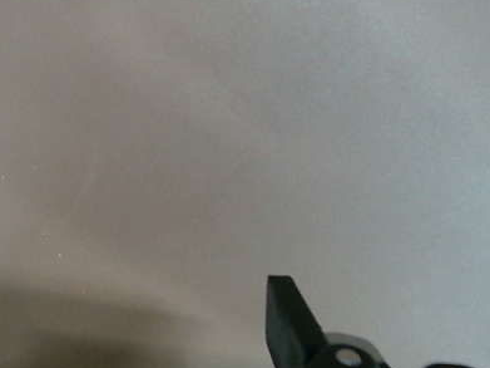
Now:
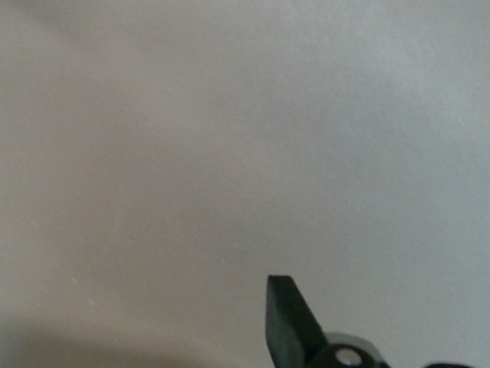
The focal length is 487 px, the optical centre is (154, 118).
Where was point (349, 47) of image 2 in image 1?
[340, 12]
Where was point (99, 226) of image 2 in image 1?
[71, 182]
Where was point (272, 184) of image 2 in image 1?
[249, 147]
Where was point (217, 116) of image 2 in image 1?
[199, 76]
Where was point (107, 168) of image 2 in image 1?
[81, 125]
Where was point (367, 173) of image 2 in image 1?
[344, 141]
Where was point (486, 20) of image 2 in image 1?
out of view
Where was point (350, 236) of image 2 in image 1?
[320, 200]
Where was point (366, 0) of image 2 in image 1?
out of view
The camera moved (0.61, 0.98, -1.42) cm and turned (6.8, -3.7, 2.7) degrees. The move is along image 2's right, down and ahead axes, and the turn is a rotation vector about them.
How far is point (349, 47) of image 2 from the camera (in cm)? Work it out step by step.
Match in image 1: (340, 12)
Lens distortion: small
Corrected for the turn = (340, 12) rotated by (-6.8, 3.7, -2.7) degrees = (369, 60)
Parallax in x = 369 − 349 = 20 px
Pixels from centre = 369 − 154 = 215 px
Depth = (focal length × move right − pixels from centre × move ahead) ÷ parallax = (487 × 0.61 − 215 × (-1.42)) ÷ 20 = (297.07 − (-305.3)) ÷ 20 = 602.37 ÷ 20 = 30.1 cm
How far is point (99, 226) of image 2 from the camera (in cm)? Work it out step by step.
Match in image 1: (71, 182)
Lens distortion: small
Corrected for the turn = (71, 182) rotated by (-6.8, 3.7, -2.7) degrees = (106, 244)
Parallax in y = 244 − 226 = 18 px
Pixels from centre = 244 − 118 = 126 px
Depth = (focal length × move down − pixels from centre × move ahead) ÷ parallax = (487 × 0.98 − 126 × (-1.42)) ÷ 18 = (477.26 − (-178.92)) ÷ 18 = 656.18 ÷ 18 = 36.5 cm
